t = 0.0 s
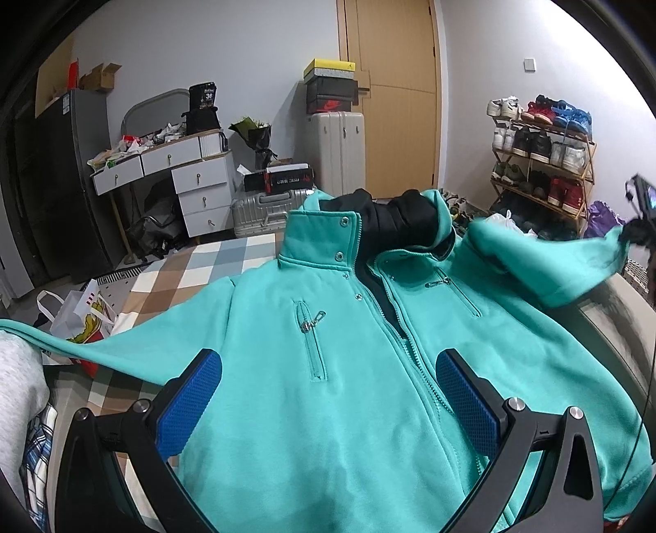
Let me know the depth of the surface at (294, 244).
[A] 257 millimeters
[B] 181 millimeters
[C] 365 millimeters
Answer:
[C] 365 millimeters
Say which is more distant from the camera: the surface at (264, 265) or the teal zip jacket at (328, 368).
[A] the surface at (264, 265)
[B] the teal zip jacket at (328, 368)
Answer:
[A] the surface at (264, 265)
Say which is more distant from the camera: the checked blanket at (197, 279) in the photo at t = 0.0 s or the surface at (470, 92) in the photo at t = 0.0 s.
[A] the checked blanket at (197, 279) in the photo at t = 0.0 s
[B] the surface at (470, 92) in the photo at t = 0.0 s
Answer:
[B] the surface at (470, 92) in the photo at t = 0.0 s
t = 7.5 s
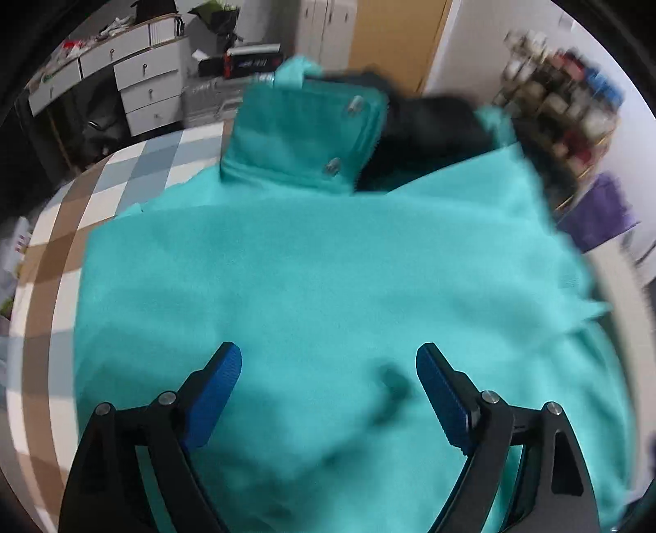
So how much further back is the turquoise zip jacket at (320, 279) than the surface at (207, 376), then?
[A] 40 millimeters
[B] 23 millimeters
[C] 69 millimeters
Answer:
[C] 69 millimeters
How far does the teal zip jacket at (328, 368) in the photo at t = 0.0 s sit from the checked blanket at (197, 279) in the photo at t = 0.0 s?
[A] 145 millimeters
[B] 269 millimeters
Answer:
[B] 269 millimeters
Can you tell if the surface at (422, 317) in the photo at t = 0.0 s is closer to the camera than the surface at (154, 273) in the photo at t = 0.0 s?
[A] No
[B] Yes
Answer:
[B] Yes
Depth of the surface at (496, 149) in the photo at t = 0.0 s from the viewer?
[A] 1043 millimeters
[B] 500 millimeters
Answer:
[A] 1043 millimeters
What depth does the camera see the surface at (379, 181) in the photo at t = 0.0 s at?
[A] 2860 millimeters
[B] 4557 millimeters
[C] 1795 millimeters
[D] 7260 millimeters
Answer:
[C] 1795 millimeters
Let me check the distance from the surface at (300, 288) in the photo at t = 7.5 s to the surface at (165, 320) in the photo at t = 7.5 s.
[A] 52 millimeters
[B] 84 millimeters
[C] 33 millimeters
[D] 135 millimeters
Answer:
[B] 84 millimeters
